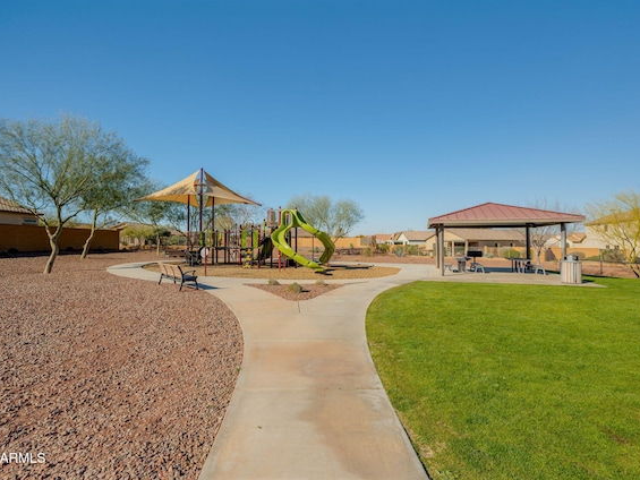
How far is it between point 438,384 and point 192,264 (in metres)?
18.9

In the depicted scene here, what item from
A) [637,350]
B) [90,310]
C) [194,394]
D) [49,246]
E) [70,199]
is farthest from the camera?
[49,246]

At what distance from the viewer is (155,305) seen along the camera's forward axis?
30.6 ft

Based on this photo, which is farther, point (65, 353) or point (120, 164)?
point (120, 164)

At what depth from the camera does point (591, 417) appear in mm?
3527

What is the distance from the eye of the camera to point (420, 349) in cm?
578

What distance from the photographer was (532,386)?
4.27 meters

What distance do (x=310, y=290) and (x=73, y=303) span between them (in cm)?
710

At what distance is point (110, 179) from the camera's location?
1808 centimetres

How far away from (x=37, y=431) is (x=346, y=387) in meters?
3.46

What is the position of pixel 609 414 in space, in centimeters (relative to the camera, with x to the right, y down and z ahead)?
(325, 196, 357)

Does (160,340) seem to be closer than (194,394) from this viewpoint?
No

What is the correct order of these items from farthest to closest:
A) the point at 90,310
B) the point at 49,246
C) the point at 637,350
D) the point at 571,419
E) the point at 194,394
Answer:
the point at 49,246, the point at 90,310, the point at 637,350, the point at 194,394, the point at 571,419

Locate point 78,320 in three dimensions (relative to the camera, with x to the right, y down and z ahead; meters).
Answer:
(-5.56, 1.87, 7.60)

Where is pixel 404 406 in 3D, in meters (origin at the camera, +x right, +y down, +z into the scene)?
(1.01, 1.98, 3.83)

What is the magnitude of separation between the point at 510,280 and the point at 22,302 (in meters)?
18.2

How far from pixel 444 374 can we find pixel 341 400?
67.4 inches

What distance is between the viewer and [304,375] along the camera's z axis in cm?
476

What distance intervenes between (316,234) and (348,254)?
2067 centimetres

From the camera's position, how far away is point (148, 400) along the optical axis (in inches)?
165

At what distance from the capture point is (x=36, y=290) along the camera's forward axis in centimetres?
1095

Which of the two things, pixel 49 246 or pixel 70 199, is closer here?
pixel 70 199

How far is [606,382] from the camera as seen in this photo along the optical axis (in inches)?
173
